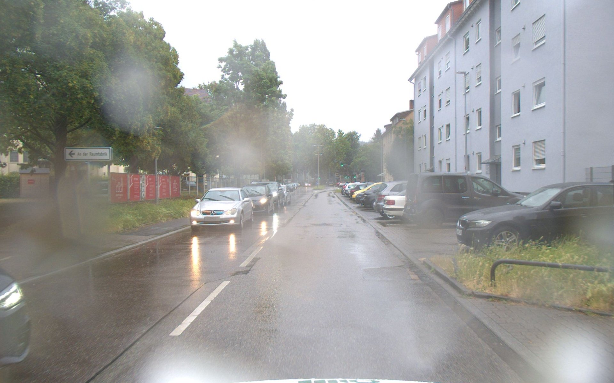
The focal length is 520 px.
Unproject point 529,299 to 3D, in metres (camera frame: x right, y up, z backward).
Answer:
(2.66, -1.30, -6.34)

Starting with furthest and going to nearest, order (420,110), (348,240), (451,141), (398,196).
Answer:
(420,110)
(451,141)
(398,196)
(348,240)

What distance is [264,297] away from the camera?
6.75 m

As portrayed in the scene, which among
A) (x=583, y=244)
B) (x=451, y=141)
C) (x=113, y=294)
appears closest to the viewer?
(x=583, y=244)

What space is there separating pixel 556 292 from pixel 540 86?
21.1 m

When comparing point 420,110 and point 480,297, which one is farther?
point 420,110

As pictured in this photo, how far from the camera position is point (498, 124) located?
103ft

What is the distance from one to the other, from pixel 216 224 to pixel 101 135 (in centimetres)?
564

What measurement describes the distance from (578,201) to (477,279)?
5.53 m

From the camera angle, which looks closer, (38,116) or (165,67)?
(38,116)

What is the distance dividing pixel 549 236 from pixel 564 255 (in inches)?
71.5

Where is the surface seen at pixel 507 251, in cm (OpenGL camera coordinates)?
(322, -99, -852)

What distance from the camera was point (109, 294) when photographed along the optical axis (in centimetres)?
1674

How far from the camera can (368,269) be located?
29.0ft

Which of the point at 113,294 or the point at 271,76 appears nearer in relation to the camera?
the point at 113,294

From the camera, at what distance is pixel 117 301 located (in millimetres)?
16831

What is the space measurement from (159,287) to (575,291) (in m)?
5.54

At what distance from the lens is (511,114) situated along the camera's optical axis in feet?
92.2

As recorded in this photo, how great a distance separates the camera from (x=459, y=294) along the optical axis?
681 cm

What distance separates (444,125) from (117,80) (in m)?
30.6

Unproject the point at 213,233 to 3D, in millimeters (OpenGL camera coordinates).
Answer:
(-3232, -1418, -16912)

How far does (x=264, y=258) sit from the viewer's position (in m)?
10.2

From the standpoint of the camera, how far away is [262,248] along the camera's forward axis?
11.6m
